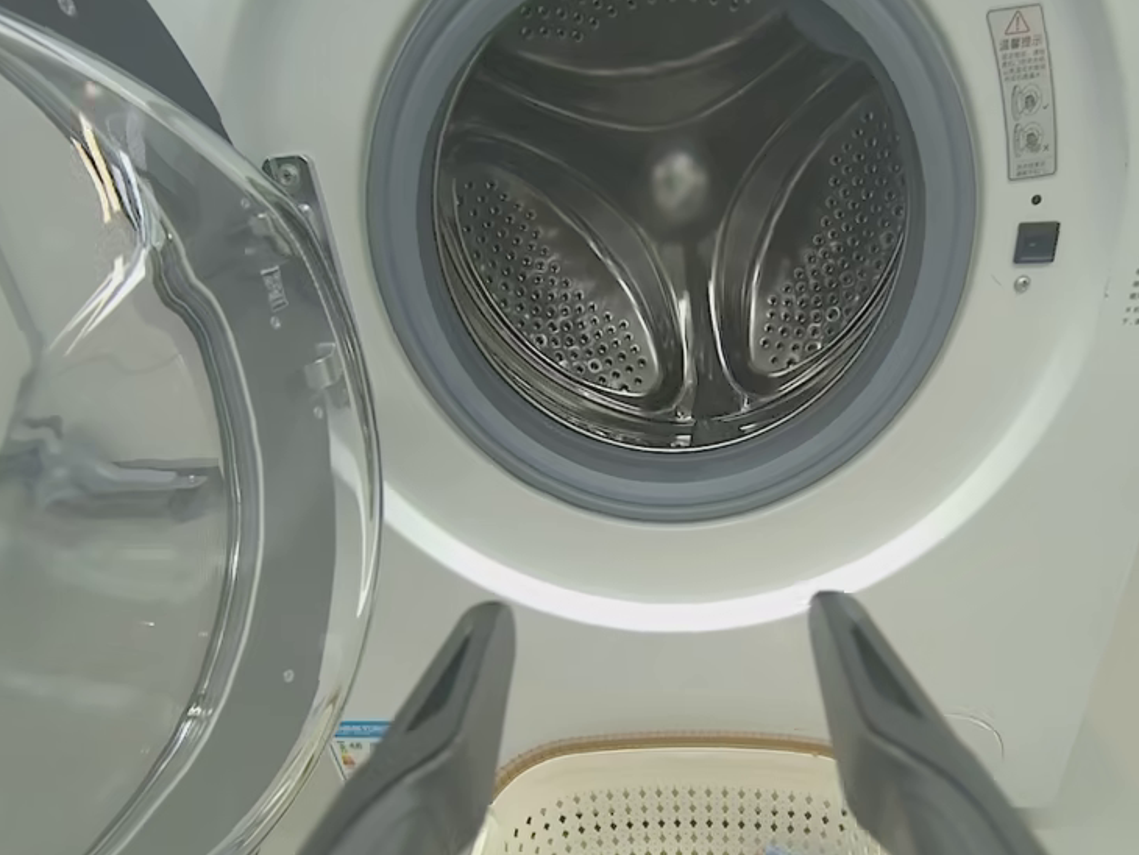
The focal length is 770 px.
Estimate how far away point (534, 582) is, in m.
0.56
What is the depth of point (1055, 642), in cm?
54.4
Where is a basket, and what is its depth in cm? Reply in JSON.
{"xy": [654, 810], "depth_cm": 60.0}
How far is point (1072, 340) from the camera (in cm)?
44.7
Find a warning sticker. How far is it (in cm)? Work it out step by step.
Location: (1014, 22)
Edge pixels: (1015, 6), (1037, 176)
Size in the image = √((1037 − 1015)² + (176 − 6)²) = 171 px
True size ≈ 8.4 cm
Depth = focal length × true size ÷ size in the image = 770 × 8.4 ÷ 171 = 37.8 cm
